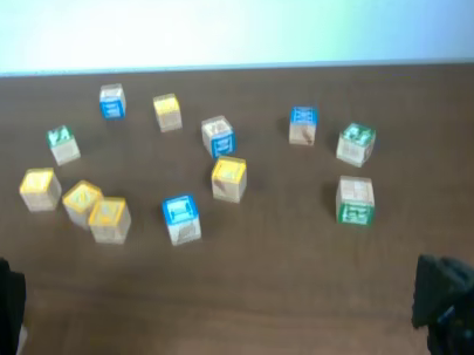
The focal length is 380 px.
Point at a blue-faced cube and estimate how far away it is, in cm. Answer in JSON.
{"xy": [112, 102], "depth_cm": 53.6}
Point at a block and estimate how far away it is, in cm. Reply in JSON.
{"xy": [180, 209], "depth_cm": 36.6}
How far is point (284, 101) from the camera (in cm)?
54.3
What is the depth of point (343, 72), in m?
0.591
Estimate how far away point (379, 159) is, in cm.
43.5
